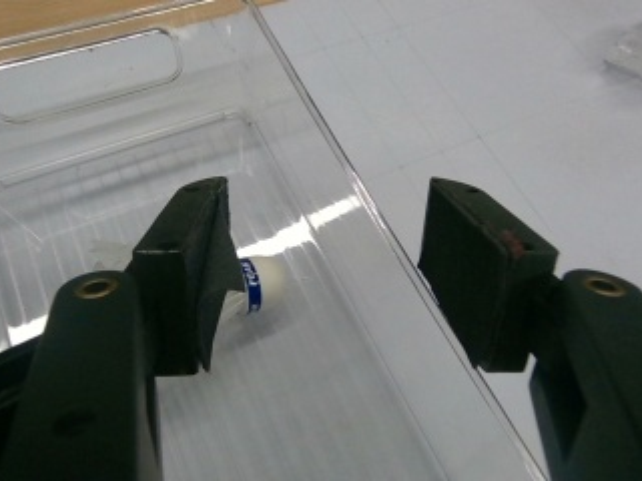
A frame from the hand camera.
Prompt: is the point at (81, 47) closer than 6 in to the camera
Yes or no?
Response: No

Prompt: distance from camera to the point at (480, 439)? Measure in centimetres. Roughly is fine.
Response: 20

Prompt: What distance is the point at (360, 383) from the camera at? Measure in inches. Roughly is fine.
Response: 8

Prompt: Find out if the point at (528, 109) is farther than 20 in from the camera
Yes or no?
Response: No

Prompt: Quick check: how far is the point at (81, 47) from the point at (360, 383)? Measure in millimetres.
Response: 260

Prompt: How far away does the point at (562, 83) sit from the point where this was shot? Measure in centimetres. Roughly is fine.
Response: 31

